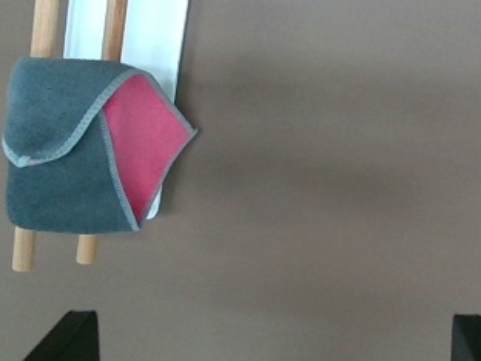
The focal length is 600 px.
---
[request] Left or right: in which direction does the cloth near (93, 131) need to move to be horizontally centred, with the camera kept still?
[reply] right
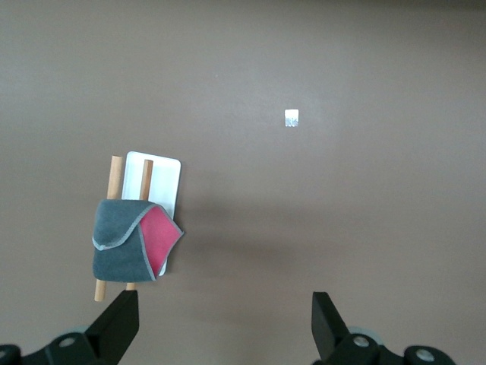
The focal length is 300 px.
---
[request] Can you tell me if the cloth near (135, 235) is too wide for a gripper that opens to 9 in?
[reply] nope
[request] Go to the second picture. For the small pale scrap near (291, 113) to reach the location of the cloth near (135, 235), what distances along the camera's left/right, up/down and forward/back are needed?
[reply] left 10.3 in, then down 8.5 in, then back 3.5 in
